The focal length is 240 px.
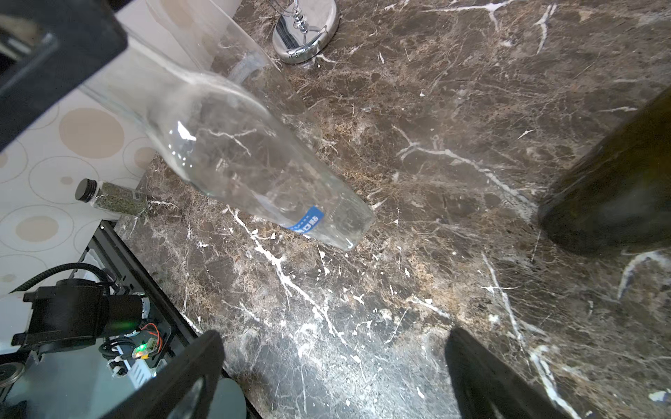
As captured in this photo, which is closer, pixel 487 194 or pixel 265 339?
pixel 487 194

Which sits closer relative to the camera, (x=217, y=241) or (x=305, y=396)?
(x=305, y=396)

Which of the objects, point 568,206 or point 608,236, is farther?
point 568,206

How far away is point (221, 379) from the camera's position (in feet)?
1.097

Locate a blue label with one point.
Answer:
(308, 220)

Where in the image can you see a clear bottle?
[235, 152]

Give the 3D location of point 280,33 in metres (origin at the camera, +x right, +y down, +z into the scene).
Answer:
(-0.109, -0.333, 0.478)

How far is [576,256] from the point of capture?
0.226 meters

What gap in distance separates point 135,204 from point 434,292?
614 millimetres

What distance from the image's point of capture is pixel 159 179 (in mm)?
545

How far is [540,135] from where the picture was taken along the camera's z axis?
26.6cm

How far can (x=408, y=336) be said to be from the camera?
0.263 m

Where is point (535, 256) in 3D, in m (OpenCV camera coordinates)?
(0.204, 0.046, 0.238)

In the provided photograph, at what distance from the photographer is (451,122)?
310 millimetres

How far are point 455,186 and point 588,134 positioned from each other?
13.7 centimetres

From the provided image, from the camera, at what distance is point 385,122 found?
13.71 inches

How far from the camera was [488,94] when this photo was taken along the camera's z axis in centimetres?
30.0

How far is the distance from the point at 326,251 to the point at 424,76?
278 mm

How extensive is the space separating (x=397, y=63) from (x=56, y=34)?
39.3cm
